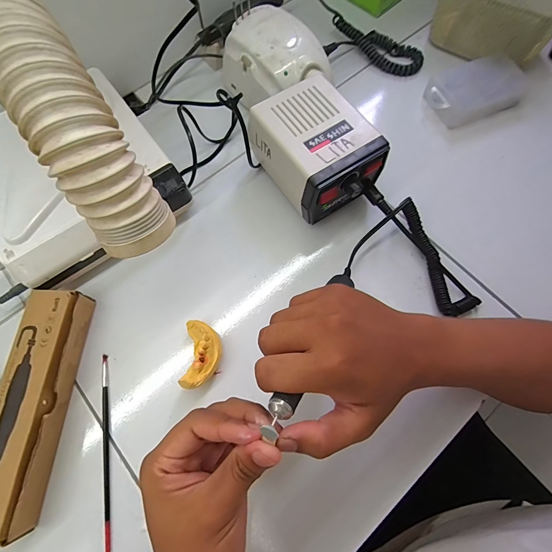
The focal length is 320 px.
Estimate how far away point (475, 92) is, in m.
0.425
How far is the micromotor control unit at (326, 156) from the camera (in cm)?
36.6
